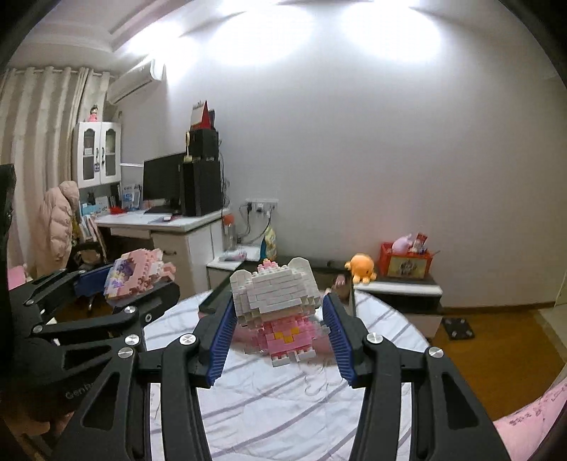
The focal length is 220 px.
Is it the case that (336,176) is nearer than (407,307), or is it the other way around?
(407,307)

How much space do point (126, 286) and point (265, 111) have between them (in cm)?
153.8

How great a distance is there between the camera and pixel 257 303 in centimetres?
9.7

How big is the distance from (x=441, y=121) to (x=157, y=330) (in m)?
1.797

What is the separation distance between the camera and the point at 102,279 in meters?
0.134

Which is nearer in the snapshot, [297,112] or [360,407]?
[360,407]

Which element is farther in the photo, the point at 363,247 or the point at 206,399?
the point at 363,247

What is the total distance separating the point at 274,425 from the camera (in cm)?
20.3

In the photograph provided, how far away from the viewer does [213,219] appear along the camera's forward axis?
55.32 inches

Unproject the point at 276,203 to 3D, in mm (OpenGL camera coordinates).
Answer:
(-15, 276, -1509)

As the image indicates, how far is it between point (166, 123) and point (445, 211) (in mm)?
2372

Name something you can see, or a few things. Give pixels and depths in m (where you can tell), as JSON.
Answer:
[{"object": "box", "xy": [219, 296]}, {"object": "table", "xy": [283, 397], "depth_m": 0.247}, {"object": "ring model", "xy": [137, 272]}]

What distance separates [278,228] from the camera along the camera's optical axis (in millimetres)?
1558

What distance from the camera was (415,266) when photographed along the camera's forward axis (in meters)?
1.145

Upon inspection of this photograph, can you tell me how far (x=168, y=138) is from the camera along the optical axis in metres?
1.604

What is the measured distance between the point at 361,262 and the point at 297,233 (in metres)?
0.522

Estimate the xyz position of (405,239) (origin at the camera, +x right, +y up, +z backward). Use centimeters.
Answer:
(77.9, 2.1, -118.3)

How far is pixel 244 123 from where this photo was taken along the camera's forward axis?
1.396m
